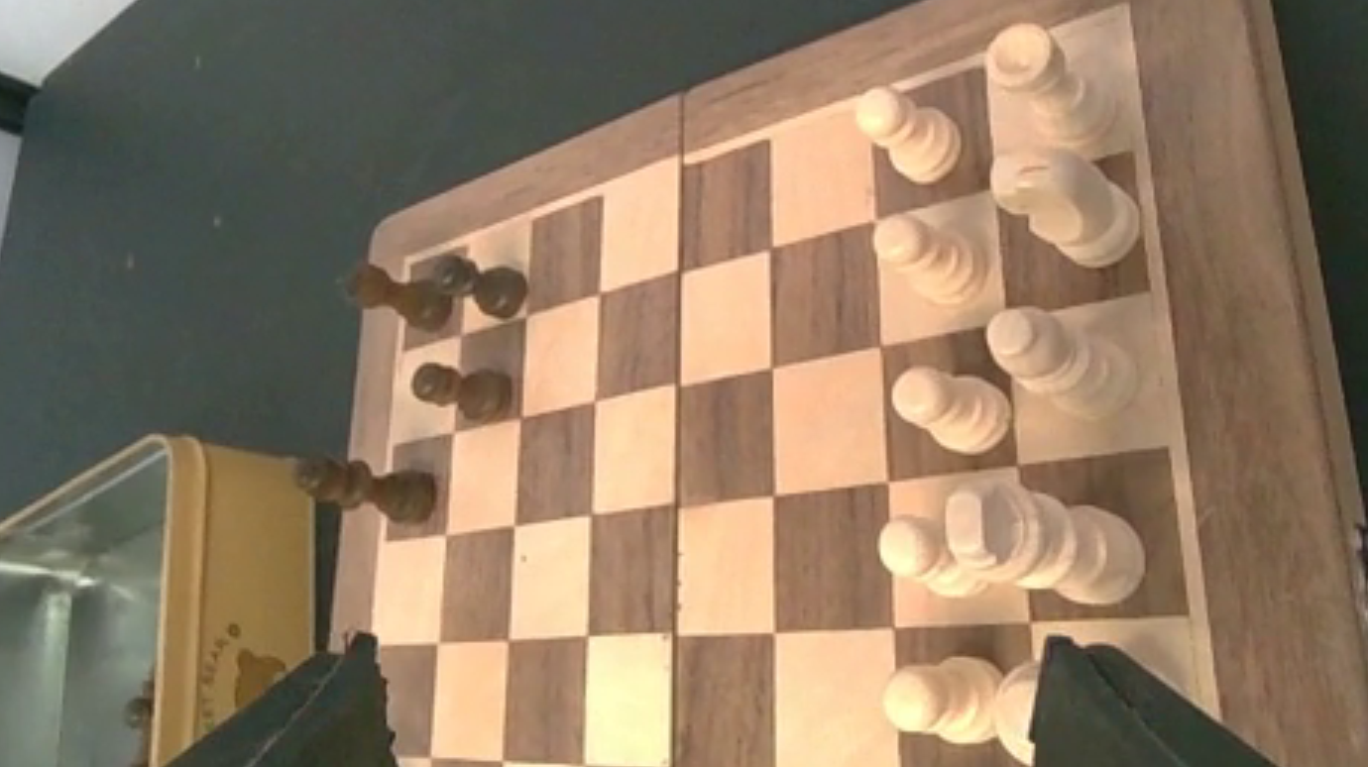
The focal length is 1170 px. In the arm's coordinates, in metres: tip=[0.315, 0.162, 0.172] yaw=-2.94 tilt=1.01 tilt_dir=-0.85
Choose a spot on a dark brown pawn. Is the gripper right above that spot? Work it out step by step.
Dark brown pawn: pixel (483, 393)
Going straight down, the gripper lands at: (1255, 736)
Error right in the image ≈ -0.188 m
Error up in the image ≈ 0.095 m
Image right, in the arm's axes = (cos(yaw), sin(yaw)) = (cos(-2.94), sin(-2.94)) = (-0.980, -0.200)
Image up, in the arm's axes = (-sin(yaw), cos(yaw)) = (0.200, -0.980)
Move = error right × image right + error up × image up = -0.188 × (-0.980, -0.200) + 0.095 × (0.200, -0.980) = (0.203, -0.056) m
Goal = tip + move = (0.315, 0.162) + (0.203, -0.056) = (0.518, 0.106) m
Distance to move = √(0.203² + (-0.056)²) = 0.211 m
Lined up (within 0.02 m)? 0.211 ≥ 0.02, so no
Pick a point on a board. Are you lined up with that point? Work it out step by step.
Board: pixel (646, 628)
Going straight down, the gripper lands at: (1255, 736)
Error right in the image ≈ -0.127 m
Error up in the image ≈ 0.026 m
Image right, in the arm's axes = (cos(yaw), sin(yaw)) = (cos(-2.94), sin(-2.94)) = (-0.980, -0.200)
Image up, in the arm's axes = (-sin(yaw), cos(yaw)) = (0.200, -0.980)
Move = error right × image right + error up × image up = -0.127 × (-0.980, -0.200) + 0.026 × (0.200, -0.980) = (0.130, 0.000) m
Goal = tip + move = (0.315, 0.162) + (0.130, 0.000) = (0.445, 0.162) m
Distance to move = √(0.130² + 0.000²) = 0.130 m
Lined up (within 0.02 m)? 0.130 ≥ 0.02, so no
